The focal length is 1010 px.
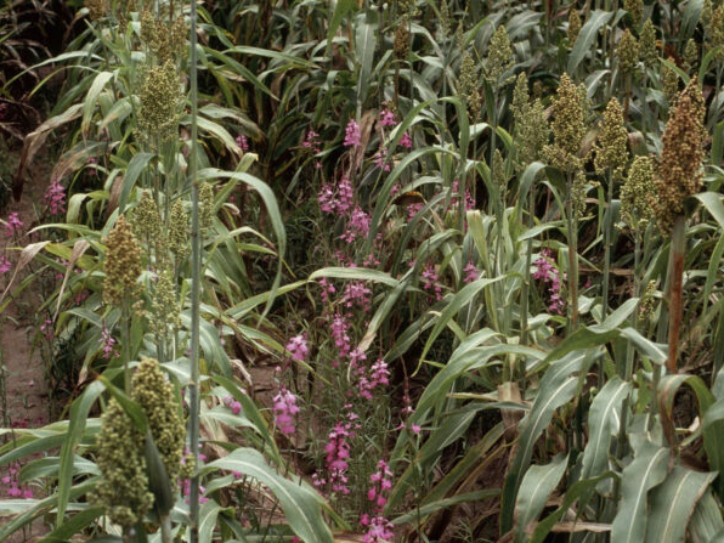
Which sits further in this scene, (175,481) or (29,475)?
(29,475)

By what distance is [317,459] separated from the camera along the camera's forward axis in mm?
2804

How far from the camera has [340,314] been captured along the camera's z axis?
11.1 feet

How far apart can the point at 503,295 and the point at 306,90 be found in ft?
7.37

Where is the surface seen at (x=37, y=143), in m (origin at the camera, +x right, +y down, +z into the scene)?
(-1.18, -0.46, 3.67)

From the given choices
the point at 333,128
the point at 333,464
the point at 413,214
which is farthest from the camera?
the point at 333,128

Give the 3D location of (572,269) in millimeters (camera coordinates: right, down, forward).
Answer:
(476, -5, 2287)

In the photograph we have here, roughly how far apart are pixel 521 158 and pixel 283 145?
1.89 metres

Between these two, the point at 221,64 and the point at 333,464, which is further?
the point at 221,64

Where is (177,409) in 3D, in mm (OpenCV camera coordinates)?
(-351, 264, 1926)

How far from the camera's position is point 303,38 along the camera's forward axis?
485cm

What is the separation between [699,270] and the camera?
3.03 metres

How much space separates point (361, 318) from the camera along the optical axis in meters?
3.22

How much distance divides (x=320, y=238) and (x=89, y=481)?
83.1 inches

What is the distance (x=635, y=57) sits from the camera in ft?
10.3

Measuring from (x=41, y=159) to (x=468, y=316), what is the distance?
271cm

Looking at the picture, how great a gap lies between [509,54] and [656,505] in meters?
1.52

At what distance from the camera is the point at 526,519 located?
2.12m

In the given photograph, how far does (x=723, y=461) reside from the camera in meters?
1.97

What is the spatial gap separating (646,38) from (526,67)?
895mm

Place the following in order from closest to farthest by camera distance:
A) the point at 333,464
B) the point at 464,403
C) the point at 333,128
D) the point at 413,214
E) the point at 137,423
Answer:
the point at 137,423, the point at 333,464, the point at 464,403, the point at 413,214, the point at 333,128

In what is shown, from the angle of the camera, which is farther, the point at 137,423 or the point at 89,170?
the point at 89,170

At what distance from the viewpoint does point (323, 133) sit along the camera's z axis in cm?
433
